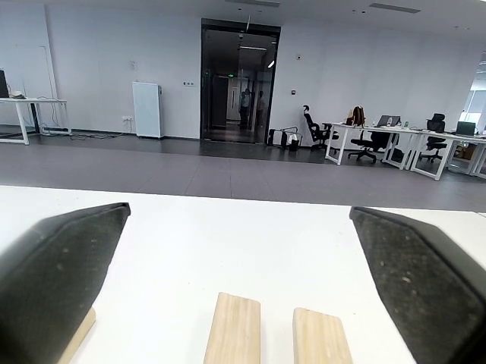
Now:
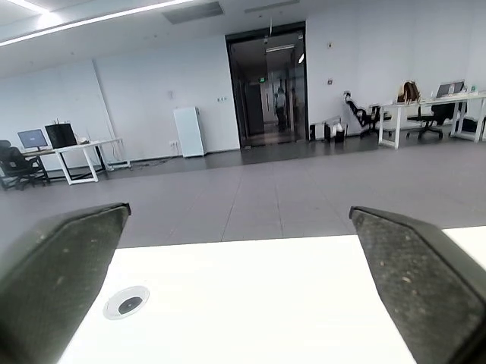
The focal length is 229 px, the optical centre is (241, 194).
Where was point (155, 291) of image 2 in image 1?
hidden
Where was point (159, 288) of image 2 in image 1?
hidden
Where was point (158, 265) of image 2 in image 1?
hidden
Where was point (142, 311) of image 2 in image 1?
hidden
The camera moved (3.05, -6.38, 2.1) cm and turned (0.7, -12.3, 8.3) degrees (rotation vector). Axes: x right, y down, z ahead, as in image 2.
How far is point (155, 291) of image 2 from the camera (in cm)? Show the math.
In image 1: hidden, so can't triangulate
Estimated depth: about 31.9 cm
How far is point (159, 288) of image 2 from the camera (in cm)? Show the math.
In image 1: hidden, so can't triangulate
Estimated depth: about 32.3 cm
